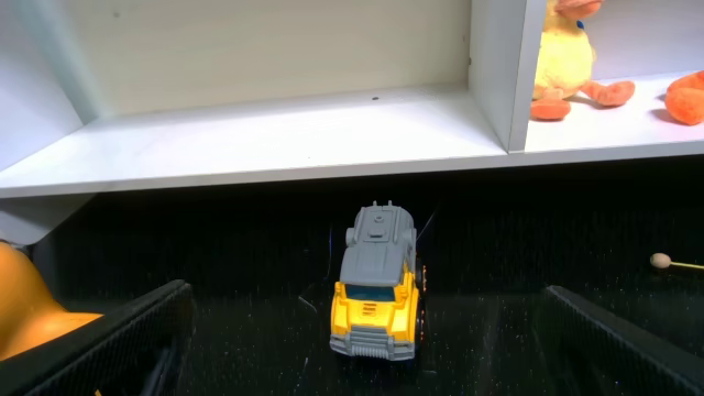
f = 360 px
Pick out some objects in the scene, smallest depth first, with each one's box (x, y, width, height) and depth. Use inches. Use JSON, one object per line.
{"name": "yellow and gray toy truck", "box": [330, 201, 95, 160], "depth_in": 9.0}
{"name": "wooden ball stick", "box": [650, 253, 54, 17], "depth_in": 11.5}
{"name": "white shelf", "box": [525, 73, 179, 80], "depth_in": 11.8}
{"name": "yellow plush duck", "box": [531, 0, 104, 120], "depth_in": 12.8}
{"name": "white shelf", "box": [0, 86, 507, 112], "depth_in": 13.5}

